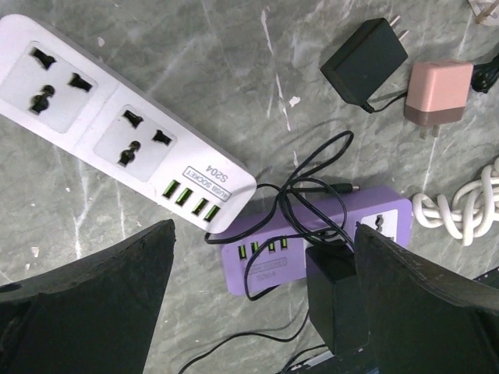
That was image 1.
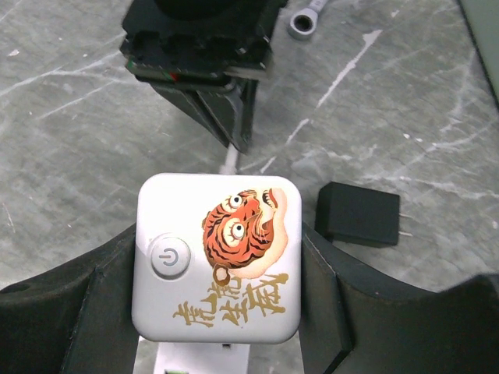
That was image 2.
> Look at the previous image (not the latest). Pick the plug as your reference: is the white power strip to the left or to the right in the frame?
left
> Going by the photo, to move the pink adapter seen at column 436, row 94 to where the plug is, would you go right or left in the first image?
left
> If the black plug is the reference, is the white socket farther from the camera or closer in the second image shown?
closer
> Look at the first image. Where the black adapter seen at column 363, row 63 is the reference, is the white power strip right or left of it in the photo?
left
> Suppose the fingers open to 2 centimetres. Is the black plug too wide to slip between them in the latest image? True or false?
true
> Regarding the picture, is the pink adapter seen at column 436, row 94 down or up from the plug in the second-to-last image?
up
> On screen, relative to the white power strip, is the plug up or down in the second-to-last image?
down
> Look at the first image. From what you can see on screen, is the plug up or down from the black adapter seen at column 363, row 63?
down
